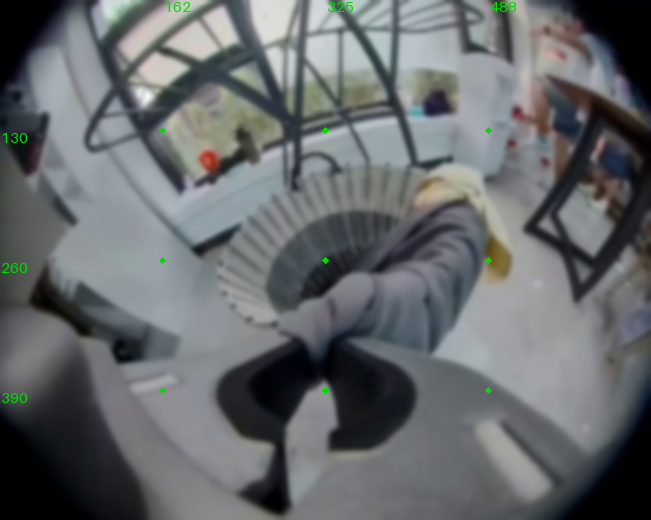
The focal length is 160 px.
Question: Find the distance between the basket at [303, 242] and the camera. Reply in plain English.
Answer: Depth: 48.1cm.

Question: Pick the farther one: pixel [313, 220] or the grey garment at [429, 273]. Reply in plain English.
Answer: It's pixel [313, 220].

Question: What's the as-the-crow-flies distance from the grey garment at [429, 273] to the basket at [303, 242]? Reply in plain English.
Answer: Roughly 39.0cm in a straight line.

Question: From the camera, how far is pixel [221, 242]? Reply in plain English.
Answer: 101.2cm.

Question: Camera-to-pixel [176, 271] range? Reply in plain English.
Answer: 73.9cm, roughly.

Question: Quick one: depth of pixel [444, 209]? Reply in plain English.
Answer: About 17.8cm from the camera.

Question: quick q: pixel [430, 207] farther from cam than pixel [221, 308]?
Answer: No.

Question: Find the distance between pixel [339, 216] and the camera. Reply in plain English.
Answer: 46.5cm.

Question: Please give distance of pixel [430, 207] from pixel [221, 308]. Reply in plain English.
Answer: They're about 92.4cm apart.

